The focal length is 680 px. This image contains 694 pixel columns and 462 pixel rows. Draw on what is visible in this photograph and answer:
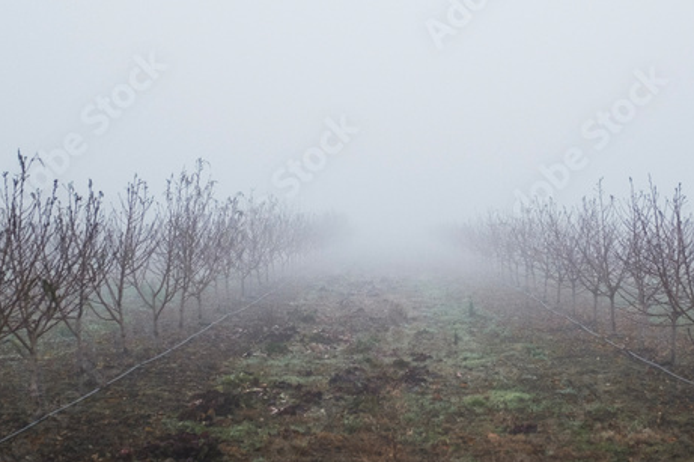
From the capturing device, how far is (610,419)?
12410 mm

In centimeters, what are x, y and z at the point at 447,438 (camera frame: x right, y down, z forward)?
(182, 365, 1189)

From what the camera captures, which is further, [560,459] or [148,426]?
[148,426]

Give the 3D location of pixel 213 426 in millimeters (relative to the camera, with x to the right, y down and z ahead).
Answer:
(-2351, 3539, 12663)

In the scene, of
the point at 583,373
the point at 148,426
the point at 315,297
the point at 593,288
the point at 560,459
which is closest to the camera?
the point at 560,459

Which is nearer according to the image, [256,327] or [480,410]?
[480,410]

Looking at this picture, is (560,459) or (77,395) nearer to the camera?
(560,459)

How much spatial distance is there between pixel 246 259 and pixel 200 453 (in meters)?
29.5

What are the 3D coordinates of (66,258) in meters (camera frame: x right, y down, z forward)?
(-5.64, 0.55, 14.46)

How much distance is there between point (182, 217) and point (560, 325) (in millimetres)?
13836

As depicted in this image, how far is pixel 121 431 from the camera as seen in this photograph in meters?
12.3

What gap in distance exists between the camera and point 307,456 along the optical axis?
11.1m

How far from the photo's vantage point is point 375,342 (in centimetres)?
2145

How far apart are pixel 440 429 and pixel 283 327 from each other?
12013 millimetres

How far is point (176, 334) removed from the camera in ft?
71.0

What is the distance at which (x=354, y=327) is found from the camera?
963 inches

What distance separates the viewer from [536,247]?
32.6 m

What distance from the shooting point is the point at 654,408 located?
12991 mm

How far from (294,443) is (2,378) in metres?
8.02

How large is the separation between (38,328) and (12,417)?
164 centimetres

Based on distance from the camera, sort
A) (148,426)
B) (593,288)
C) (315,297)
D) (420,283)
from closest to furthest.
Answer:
(148,426) → (593,288) → (315,297) → (420,283)

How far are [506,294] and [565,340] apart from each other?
51.4 ft

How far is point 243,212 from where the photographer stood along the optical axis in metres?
31.3
